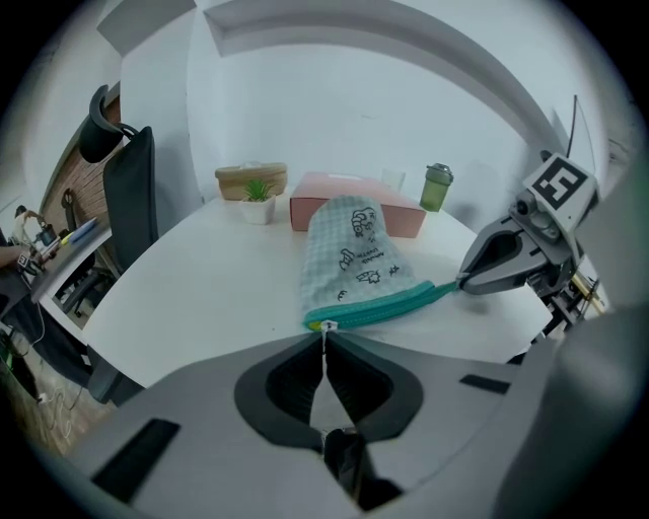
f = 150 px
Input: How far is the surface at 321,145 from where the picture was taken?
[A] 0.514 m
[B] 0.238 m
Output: [A] 0.514 m
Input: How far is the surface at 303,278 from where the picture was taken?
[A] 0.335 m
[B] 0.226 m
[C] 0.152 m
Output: [C] 0.152 m
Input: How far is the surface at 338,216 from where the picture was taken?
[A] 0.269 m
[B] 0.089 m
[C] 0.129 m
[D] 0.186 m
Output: [D] 0.186 m
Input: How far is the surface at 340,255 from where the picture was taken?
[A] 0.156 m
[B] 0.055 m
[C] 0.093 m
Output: [A] 0.156 m
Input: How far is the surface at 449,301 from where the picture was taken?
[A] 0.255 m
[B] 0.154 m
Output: [B] 0.154 m
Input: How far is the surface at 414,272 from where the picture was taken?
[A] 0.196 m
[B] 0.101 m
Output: [A] 0.196 m
